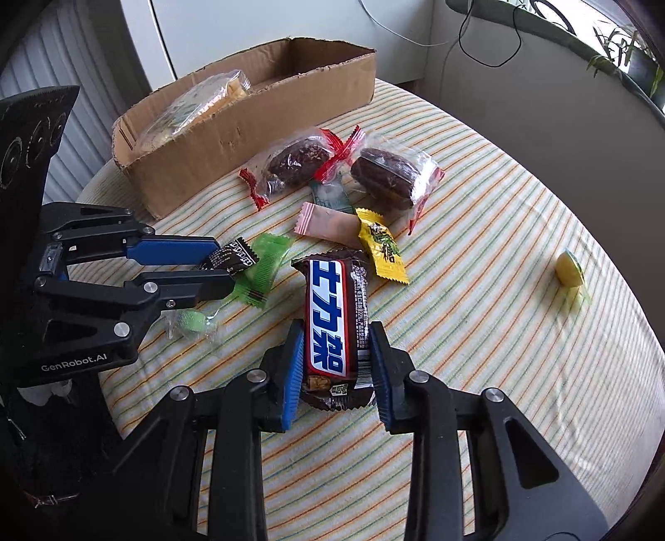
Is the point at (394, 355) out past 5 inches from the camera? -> No.
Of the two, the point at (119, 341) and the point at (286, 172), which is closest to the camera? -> point at (119, 341)
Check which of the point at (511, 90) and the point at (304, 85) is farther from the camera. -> point at (511, 90)
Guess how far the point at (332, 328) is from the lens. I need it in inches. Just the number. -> 4.2
